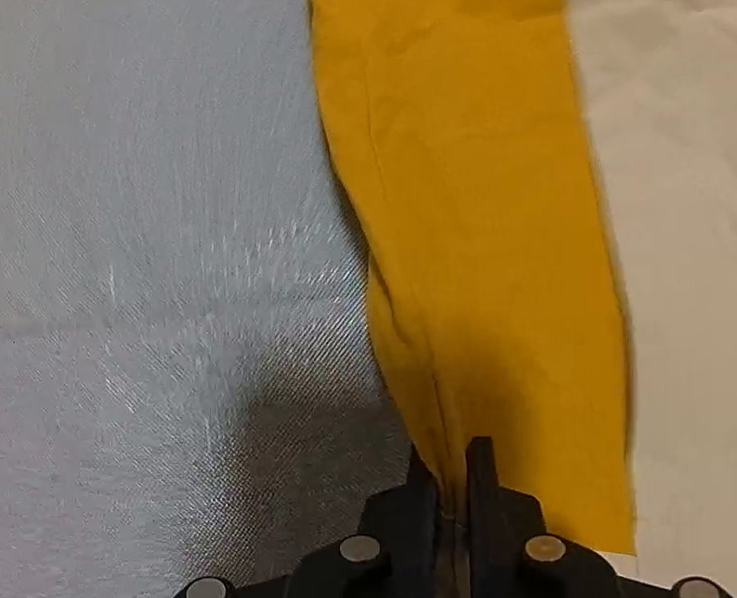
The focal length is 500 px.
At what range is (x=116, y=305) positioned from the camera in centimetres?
16.1

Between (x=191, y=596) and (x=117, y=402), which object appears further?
(x=117, y=402)

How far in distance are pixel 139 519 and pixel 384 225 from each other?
129 mm

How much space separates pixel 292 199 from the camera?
0.167 m

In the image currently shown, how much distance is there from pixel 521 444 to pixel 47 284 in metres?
0.174

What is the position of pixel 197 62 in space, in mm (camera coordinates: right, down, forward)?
(-72, -94, 177)

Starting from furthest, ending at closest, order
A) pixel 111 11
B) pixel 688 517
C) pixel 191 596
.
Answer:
pixel 111 11, pixel 688 517, pixel 191 596

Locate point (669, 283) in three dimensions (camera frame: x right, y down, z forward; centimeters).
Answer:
(10.5, -0.6, 15.3)

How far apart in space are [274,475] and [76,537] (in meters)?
0.085

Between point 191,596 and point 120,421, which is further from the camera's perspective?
point 120,421

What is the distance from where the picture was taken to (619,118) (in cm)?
16.5

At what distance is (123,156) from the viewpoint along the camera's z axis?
170mm

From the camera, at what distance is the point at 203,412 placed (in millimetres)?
156

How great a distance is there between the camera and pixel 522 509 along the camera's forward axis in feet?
0.273

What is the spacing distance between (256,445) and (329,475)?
25mm

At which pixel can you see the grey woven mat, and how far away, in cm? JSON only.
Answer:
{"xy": [52, 260], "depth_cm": 16.4}

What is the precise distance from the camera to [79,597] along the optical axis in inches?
5.61

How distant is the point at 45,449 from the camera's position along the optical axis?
152mm
